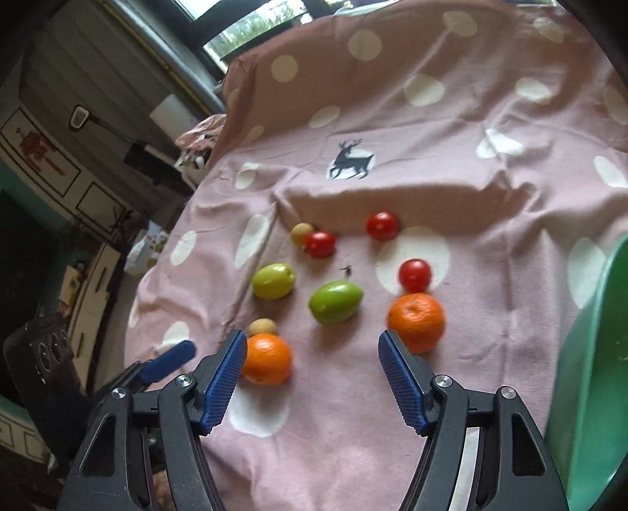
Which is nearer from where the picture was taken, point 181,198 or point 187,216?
point 187,216

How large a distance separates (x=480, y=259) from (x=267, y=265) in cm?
21.2

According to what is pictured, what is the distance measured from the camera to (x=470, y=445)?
0.331 ft

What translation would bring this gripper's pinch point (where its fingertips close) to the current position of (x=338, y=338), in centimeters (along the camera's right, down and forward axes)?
(2.0, 2.2, 7.1)

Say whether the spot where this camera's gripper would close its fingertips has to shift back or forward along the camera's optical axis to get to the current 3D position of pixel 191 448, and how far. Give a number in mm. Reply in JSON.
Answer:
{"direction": "back", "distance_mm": 85}

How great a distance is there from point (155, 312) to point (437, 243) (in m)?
0.42

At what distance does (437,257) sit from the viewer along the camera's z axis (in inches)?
7.56

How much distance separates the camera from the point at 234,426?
0.597 ft

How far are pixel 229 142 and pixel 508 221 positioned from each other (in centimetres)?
61.8

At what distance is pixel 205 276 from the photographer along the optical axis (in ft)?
1.06

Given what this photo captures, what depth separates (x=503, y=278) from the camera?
5.61 inches

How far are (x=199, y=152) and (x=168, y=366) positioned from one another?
0.64 m

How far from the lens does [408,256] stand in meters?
0.21

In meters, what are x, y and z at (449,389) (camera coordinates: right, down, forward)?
(0.048, 0.042, 0.067)

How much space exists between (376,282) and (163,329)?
0.32 m

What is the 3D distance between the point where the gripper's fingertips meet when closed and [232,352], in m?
0.05

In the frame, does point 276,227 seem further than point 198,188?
No

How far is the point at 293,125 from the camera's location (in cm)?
43.7

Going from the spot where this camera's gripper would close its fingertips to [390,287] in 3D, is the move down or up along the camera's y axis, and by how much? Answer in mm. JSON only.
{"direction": "up", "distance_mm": 21}

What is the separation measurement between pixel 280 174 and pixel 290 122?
21.4cm

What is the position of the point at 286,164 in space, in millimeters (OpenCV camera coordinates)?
(-44, -173, 369)

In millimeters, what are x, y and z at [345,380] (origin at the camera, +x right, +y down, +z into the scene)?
(26, 88, 178)

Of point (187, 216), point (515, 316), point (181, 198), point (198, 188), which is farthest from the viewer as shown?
point (181, 198)

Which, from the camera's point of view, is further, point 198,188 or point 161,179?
point 161,179

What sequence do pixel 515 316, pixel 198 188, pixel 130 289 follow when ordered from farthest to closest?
pixel 130 289
pixel 198 188
pixel 515 316

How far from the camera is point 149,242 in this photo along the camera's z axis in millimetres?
844

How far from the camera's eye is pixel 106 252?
1461 millimetres
